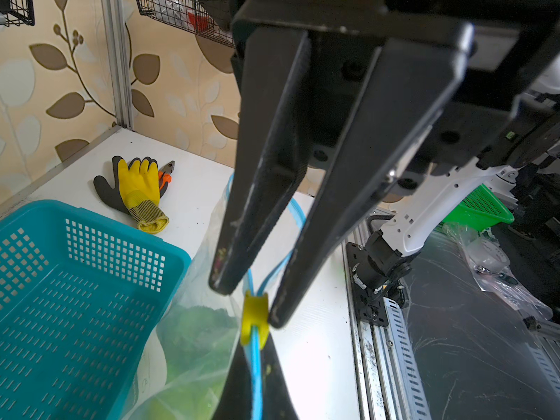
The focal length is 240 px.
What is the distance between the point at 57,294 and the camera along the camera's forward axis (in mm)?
337

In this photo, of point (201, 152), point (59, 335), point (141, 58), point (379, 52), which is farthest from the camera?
point (201, 152)

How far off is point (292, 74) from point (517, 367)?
0.804 m

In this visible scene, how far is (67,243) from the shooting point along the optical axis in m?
0.352

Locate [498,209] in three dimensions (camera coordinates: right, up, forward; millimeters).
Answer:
(753, 3, 903)

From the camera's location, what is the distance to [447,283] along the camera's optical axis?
2.260ft

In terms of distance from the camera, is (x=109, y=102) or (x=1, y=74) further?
(x=109, y=102)

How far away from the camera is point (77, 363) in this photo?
0.296 metres

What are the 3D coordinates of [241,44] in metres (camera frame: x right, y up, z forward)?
(-0.014, 0.056, 0.084)

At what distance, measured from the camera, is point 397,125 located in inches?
2.52

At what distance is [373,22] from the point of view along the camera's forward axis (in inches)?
2.66

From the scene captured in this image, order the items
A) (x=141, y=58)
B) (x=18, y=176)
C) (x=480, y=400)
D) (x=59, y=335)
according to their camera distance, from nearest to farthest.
(x=59, y=335) → (x=18, y=176) → (x=480, y=400) → (x=141, y=58)

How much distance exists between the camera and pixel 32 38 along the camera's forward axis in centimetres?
39.0

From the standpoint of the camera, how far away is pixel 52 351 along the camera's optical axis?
293mm

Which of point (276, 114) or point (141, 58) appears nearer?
point (276, 114)

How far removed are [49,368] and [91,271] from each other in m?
0.135

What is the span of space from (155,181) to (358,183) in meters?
0.560

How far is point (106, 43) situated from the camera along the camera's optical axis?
0.561 m

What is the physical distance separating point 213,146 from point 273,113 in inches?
29.14

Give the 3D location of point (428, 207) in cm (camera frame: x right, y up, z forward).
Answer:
(24.4, 0.5, 42.0)

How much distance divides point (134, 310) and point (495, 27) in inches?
18.24

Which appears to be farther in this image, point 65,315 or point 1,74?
point 1,74

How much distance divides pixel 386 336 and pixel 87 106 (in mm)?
867
